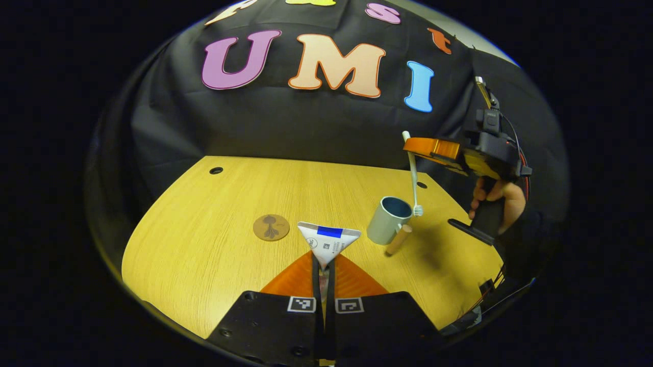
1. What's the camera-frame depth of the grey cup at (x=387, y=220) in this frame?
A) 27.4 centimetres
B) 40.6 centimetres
A) 27.4 centimetres
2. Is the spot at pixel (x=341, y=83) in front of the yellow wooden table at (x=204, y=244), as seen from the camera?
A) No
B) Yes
A) No
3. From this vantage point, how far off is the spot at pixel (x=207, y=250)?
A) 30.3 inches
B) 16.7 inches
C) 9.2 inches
C) 9.2 inches
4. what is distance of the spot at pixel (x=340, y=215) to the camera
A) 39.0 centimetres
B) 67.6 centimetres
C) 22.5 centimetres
A) 39.0 centimetres
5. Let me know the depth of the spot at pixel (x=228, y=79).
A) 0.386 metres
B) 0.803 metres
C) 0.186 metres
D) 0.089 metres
A) 0.386 metres
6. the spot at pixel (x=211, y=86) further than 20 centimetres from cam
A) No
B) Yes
B) Yes
